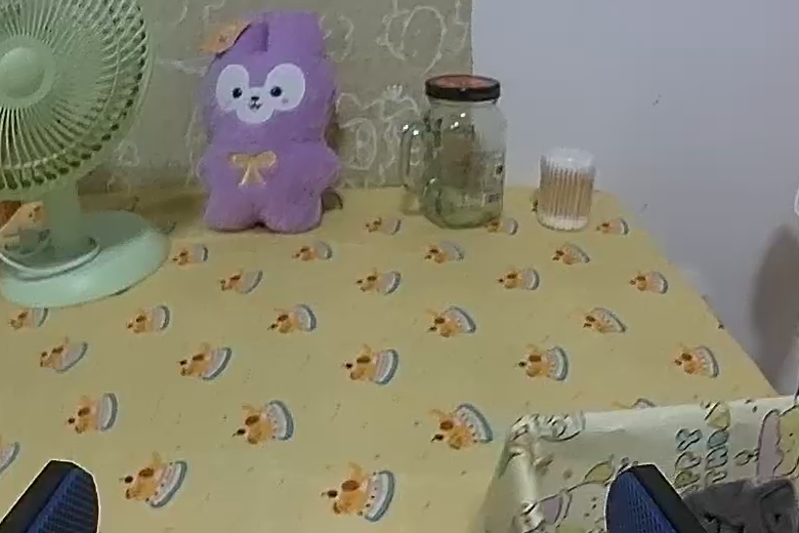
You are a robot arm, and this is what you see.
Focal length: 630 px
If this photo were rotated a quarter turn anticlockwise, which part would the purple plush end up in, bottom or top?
bottom

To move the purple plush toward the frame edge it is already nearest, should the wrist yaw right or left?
right

